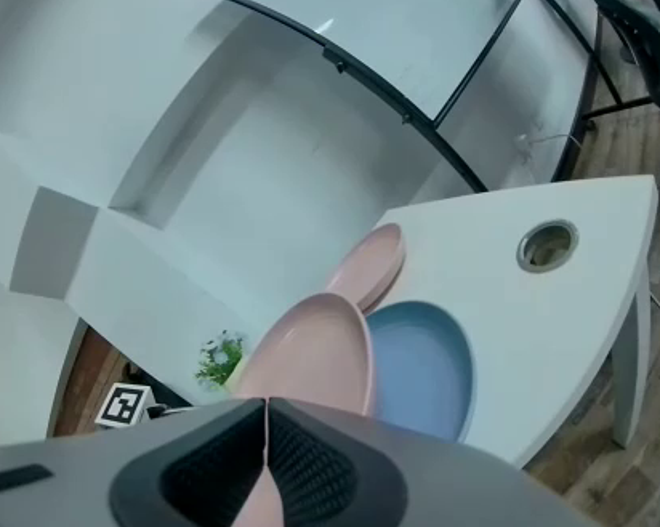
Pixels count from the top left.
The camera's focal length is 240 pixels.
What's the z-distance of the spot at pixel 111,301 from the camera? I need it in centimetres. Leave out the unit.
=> 59.4
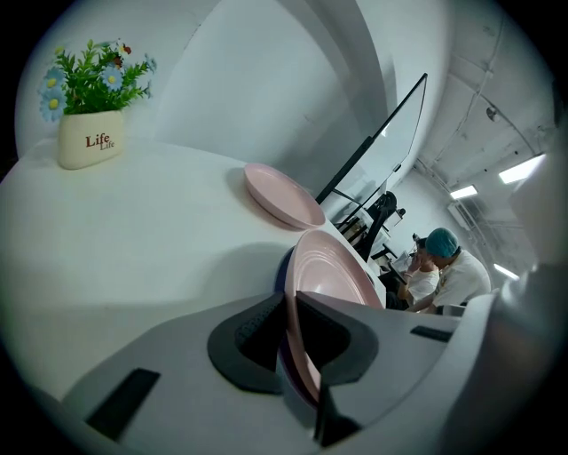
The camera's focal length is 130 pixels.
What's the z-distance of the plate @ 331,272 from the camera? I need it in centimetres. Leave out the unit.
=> 16.8
